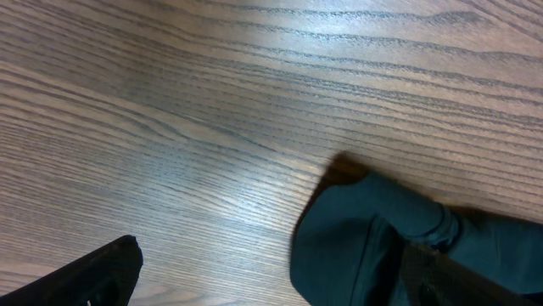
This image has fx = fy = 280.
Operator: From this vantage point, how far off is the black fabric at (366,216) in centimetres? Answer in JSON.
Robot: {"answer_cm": 21.9}
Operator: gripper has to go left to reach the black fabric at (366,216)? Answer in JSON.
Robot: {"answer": false}
